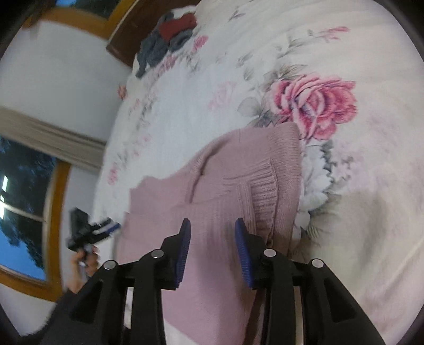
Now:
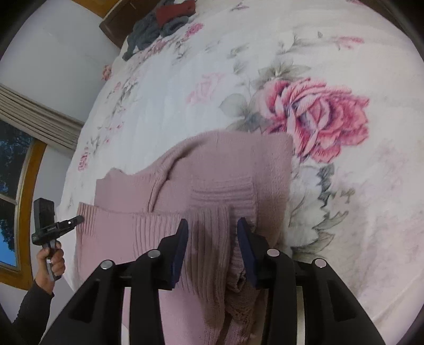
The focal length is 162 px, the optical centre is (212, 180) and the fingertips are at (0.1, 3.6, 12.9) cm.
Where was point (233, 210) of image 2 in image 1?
[258, 187]
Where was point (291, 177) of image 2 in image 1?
[301, 156]
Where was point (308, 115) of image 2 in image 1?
[307, 106]
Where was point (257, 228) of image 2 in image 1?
[278, 198]
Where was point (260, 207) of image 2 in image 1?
[279, 181]
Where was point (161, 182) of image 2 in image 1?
[196, 177]
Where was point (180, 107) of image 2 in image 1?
[202, 114]
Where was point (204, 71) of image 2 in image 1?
[218, 81]
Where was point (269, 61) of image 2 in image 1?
[271, 66]
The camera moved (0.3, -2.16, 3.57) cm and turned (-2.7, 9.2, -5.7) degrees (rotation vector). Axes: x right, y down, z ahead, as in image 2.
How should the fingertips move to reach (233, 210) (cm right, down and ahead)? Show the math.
Same point in image 1: (258, 187)
Lens distortion: small
Without the rotation = (258, 187) rotated by (2.7, -9.2, 5.7) degrees = (230, 182)
Shift in y = 182 - 210 = -28 px
Pixels from centre = 182 - 180 = 2 px
Depth = (focal length * move down - pixels from centre * move ahead) / shift = (162 * (-2.16) - 2 * 3.57) / (-28) = (-349.92 - 7.14) / (-28) = -357.06 / (-28) = 12.8 cm
Right of the camera = (x - centre x) * depth / focal length = (233 - 212) * 12.8 / 162 = 1.7 cm
Down from the camera = (y - centre y) * depth / focal length = (210 - 180) * 12.8 / 162 = 2.4 cm
From the fingertips = (right, down, depth) - fingertips = (1.7, 2.4, 12.8) - (0.1, 3.6, 12.9) = (1.6, -1.2, -0.1) cm
Would the fingertips close on that exact spot? maybe
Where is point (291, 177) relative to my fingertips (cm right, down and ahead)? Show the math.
Same point in image 1: (301, 156)
Lens distortion: too large to triangulate
Depth by eye: about 12.0 cm
Right of the camera: about 6.3 cm
Down from the camera: about -0.2 cm
From the fingertips = (right, down, depth) - fingertips = (6.3, -0.2, 12.0) - (0.1, 3.6, 12.9) = (6.2, -3.8, -0.9) cm
Would the fingertips close on that exact spot? no
